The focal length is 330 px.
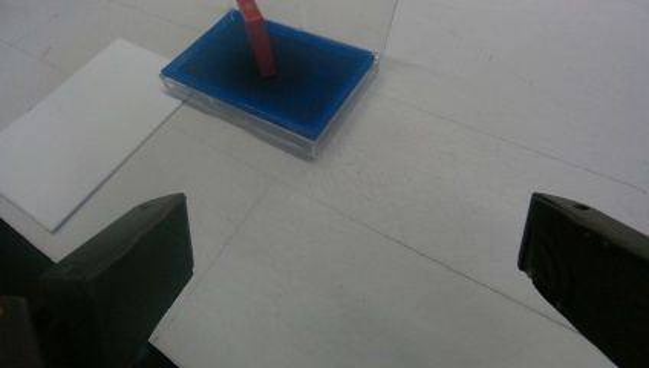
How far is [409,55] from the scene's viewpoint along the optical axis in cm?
25.2

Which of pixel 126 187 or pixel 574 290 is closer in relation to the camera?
pixel 574 290

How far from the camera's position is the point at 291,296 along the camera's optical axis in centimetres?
17.1

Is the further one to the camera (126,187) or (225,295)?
(126,187)

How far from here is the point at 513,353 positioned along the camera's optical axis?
0.151 metres

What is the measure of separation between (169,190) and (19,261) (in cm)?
9.2

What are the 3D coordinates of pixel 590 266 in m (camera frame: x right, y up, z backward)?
(0.056, -0.017, -0.070)

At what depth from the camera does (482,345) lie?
153 millimetres

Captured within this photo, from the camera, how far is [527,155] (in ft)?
0.663

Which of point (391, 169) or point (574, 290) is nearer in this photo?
point (574, 290)

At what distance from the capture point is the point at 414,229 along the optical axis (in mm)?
184

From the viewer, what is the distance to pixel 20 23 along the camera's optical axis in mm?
321

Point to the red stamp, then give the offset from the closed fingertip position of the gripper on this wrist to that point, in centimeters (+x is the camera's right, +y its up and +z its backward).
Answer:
(257, 37), offset (-4.9, 9.5, -8.9)

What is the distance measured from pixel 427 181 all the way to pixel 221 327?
0.139m

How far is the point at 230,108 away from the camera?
22.5 centimetres

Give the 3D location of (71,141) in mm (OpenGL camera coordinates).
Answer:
(-181, 30, -237)

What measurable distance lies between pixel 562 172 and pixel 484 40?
12.1 centimetres

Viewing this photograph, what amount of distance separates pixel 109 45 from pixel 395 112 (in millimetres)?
256
